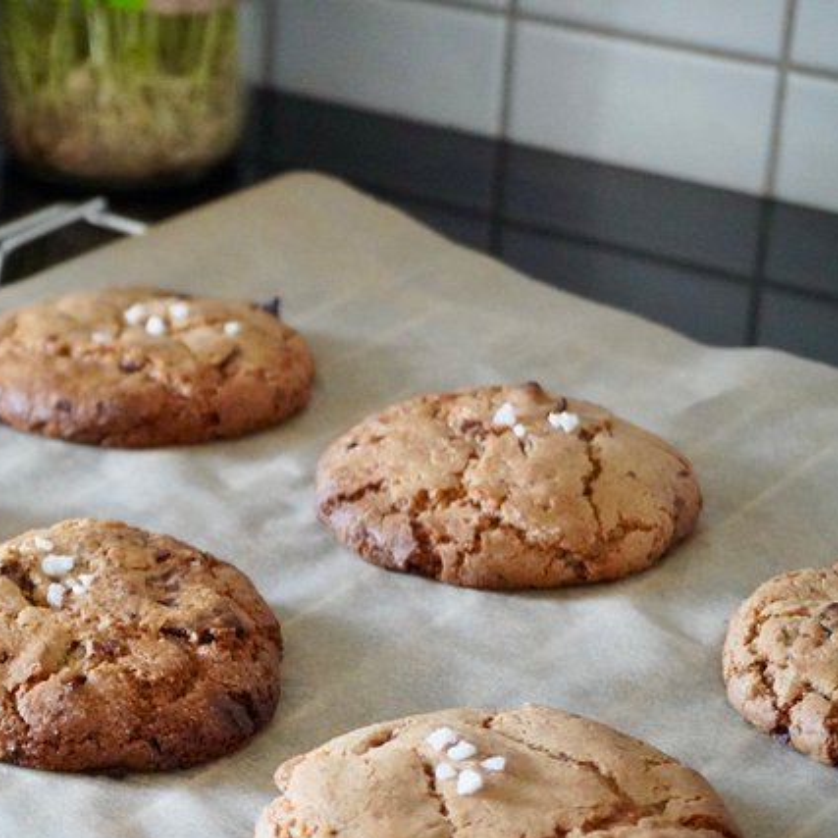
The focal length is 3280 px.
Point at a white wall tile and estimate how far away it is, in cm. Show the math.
Location: (642, 106)
Edges: (515, 75), (770, 136)
Apparent size = sqrt((770 - 515)^2 + (136 - 75)^2) = 262 px
True size ≈ 8.1 cm
Distance from the camera = focal length * true size / apparent size = 3280 * 8.1 / 262 = 101.4 cm
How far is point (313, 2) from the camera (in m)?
1.086
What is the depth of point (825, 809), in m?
0.726
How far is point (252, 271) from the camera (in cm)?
95.2
